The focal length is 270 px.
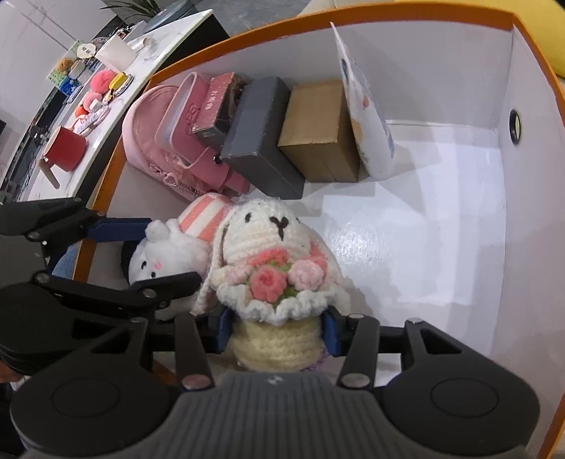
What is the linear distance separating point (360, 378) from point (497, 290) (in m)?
0.158

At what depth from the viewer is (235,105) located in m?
0.189

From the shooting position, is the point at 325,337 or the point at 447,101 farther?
the point at 447,101

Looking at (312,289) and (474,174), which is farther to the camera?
(474,174)

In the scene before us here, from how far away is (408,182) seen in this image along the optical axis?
196mm

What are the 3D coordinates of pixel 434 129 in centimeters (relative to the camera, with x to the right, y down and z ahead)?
(13.2, -8.9, 19.9)

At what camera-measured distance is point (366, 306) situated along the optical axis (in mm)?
180

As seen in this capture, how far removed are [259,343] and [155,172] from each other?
16.9 cm

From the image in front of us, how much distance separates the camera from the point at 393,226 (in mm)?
190

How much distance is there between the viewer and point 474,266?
0.157m

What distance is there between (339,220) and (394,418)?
0.572ft

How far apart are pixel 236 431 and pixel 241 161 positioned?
0.527 feet

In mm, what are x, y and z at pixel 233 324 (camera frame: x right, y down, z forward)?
(-21, 41, 110)

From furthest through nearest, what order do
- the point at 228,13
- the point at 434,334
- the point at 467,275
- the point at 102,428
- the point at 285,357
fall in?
the point at 228,13, the point at 467,275, the point at 285,357, the point at 434,334, the point at 102,428

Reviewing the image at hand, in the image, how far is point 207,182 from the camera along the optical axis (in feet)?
0.727

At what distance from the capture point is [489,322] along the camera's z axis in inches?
5.47

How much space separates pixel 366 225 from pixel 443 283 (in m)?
0.072

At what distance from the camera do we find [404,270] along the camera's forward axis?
0.177 metres

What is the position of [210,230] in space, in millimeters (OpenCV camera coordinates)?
(-54, 1, 198)

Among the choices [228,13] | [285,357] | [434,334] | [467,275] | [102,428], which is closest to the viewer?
[102,428]

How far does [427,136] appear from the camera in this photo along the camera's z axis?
0.201 metres

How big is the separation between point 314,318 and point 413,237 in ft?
0.373

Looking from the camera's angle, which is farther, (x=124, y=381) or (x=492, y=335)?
(x=492, y=335)
